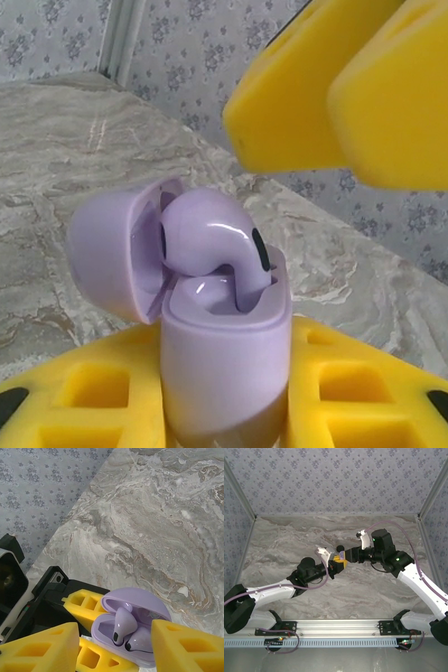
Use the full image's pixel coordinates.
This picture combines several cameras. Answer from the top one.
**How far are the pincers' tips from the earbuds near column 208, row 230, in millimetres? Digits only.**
33

